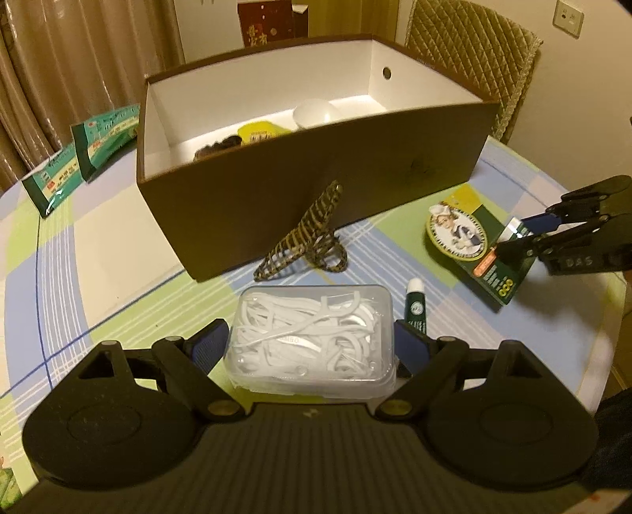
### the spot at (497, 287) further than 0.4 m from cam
no

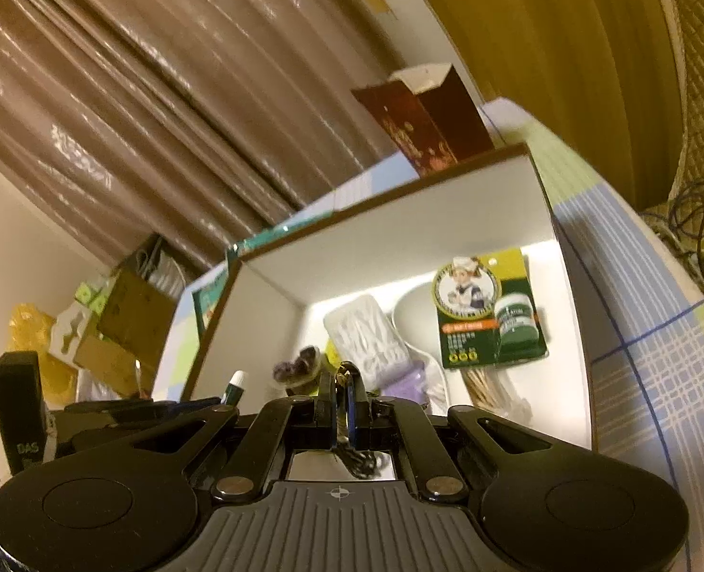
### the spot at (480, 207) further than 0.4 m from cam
no

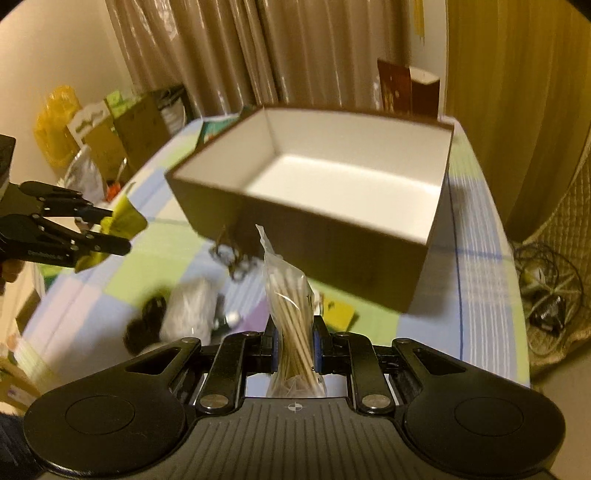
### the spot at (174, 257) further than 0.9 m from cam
no

